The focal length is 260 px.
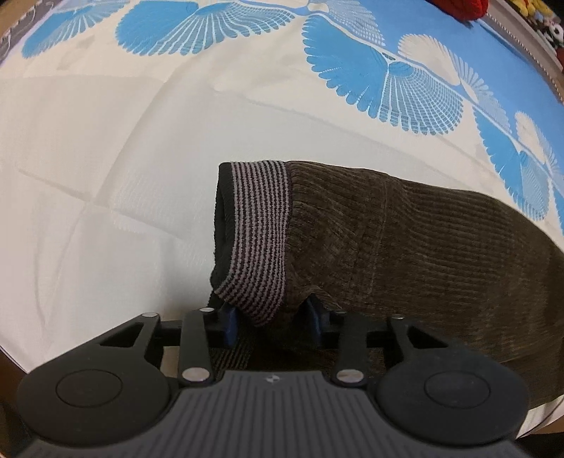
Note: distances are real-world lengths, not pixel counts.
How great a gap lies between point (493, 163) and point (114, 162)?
489mm

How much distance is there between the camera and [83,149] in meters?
0.203

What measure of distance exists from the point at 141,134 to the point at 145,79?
80mm

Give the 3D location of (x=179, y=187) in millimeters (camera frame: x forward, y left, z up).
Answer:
(210, 83, 41)

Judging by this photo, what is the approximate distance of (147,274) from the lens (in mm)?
191

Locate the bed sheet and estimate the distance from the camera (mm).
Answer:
[106,176], 202 mm

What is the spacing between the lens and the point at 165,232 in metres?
0.201

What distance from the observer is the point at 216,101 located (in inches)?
9.20

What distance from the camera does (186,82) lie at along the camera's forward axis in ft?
0.767

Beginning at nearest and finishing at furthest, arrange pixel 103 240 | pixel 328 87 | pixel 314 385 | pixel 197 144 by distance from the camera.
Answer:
pixel 314 385 → pixel 103 240 → pixel 197 144 → pixel 328 87

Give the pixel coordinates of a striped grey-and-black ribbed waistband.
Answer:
(257,229)

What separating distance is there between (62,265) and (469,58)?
764 millimetres

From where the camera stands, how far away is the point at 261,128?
0.234 meters

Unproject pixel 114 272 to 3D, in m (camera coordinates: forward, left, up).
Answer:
(0.187, 0.135, -0.031)

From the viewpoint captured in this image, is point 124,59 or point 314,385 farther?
point 124,59

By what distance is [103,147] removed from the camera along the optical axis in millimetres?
207

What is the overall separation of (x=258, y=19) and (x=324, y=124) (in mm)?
203

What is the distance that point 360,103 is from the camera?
262 mm

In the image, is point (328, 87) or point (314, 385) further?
point (328, 87)
